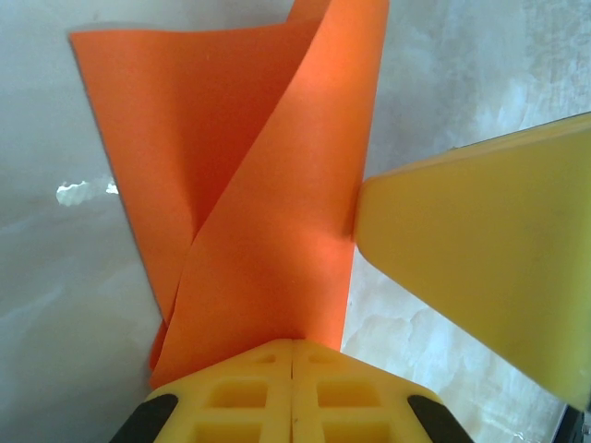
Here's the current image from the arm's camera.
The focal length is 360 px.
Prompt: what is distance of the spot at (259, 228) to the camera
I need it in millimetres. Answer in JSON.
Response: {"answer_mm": 80}

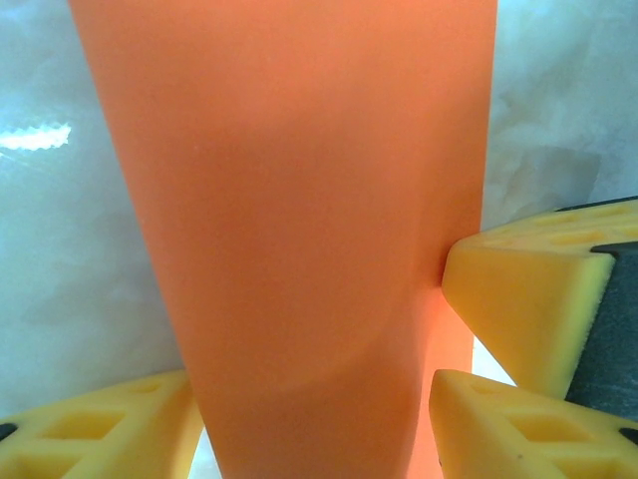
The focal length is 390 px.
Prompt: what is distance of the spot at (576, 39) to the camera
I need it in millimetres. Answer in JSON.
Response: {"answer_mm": 99}

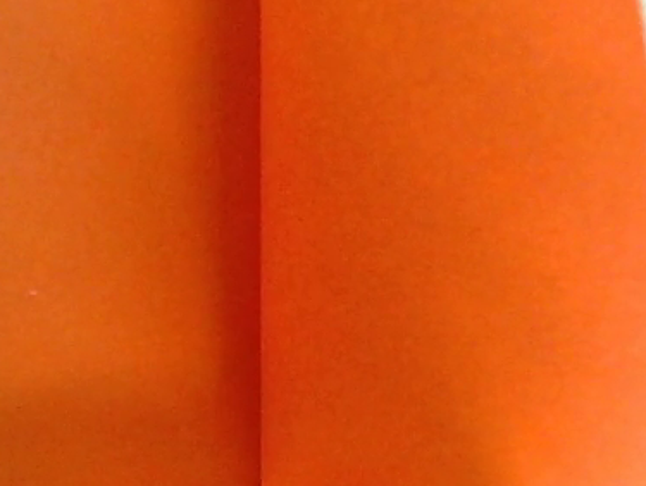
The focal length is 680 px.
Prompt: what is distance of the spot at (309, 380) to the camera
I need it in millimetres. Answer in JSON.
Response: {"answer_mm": 86}

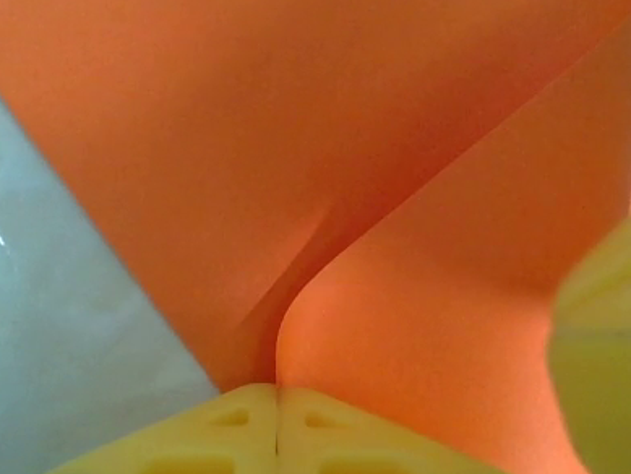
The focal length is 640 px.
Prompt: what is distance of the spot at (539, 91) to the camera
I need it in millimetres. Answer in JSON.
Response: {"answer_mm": 108}

